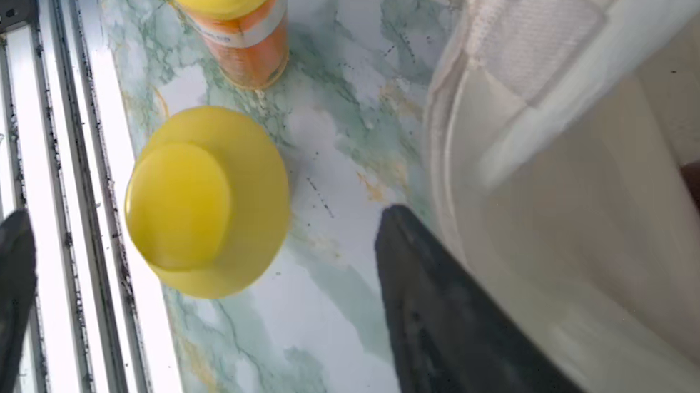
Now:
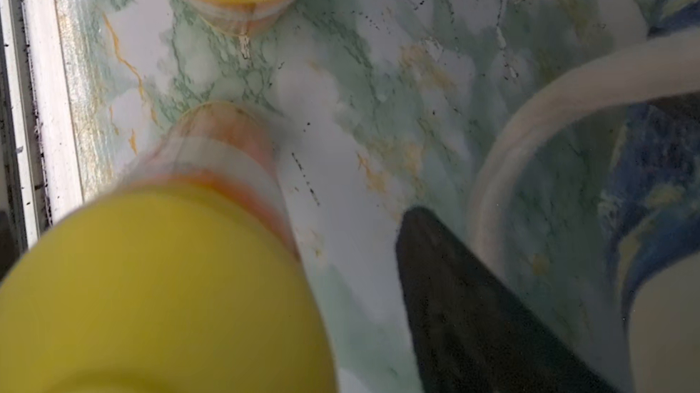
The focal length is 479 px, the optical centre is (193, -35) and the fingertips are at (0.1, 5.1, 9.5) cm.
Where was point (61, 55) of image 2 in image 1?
[126, 124]
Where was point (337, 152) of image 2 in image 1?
[341, 173]
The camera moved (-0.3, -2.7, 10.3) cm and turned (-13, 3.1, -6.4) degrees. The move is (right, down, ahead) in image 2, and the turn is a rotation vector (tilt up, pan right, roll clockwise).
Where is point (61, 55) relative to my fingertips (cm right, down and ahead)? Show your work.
Match in image 1: (126, 124)
Lens distortion: small, but non-square pixels can throw off triangulation
Estimated depth ≈ 26.7 cm
Right of the camera ≈ -7.4 cm
Down from the camera ≈ 4.7 cm
From the fingertips = (right, down, depth) - fingertips = (-7.4, 4.7, 26.7) - (0.1, 5.1, 9.5) = (-7.5, -0.4, 17.2) cm
Would the fingertips close on that exact spot? no
